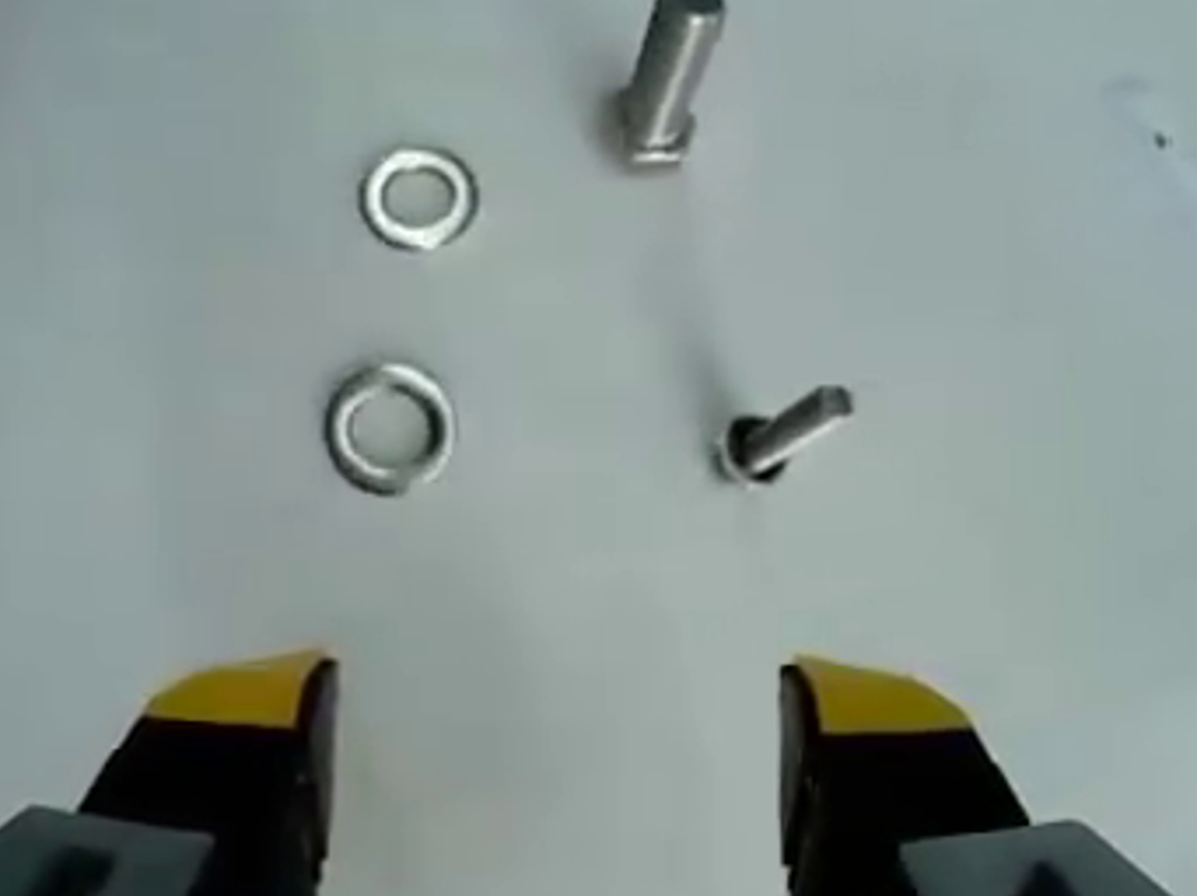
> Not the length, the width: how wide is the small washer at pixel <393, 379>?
34 millimeters
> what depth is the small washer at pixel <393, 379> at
198 millimeters
